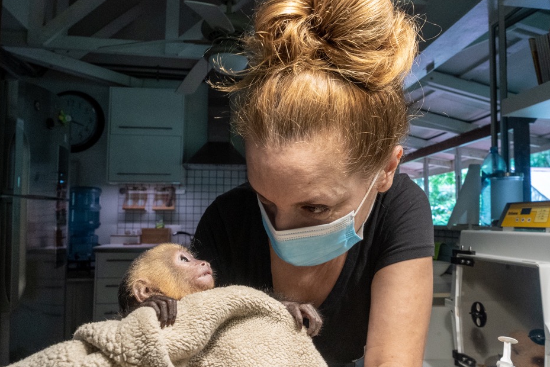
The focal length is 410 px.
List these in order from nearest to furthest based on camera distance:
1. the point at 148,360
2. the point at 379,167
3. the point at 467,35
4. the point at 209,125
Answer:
the point at 148,360
the point at 379,167
the point at 467,35
the point at 209,125

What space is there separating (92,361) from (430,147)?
5.62 meters

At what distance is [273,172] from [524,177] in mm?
1937

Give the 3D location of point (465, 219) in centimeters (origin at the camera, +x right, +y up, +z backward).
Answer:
(116, -22, -249)

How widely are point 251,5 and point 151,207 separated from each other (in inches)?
104

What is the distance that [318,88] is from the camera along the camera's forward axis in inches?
27.0

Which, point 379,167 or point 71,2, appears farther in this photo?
point 71,2

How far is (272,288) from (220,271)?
17cm

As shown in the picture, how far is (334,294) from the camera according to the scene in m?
0.94

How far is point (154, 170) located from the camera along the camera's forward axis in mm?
4808

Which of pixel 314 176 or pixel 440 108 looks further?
pixel 440 108

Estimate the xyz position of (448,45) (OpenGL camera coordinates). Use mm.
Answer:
(1195, 947, -2836)

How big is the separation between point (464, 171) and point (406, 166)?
162 inches

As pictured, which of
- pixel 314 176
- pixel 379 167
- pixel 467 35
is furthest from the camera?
pixel 467 35

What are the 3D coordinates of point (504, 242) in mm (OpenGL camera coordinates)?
(716, -184, -1268)

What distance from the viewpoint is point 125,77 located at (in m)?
5.24

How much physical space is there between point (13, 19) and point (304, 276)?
4.08 metres

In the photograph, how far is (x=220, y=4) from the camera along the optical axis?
3.84 metres

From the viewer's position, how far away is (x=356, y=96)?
2.30ft

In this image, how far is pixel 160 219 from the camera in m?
5.12

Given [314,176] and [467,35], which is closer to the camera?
[314,176]

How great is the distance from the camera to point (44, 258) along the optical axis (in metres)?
3.31

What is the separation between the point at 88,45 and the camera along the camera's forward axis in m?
4.05
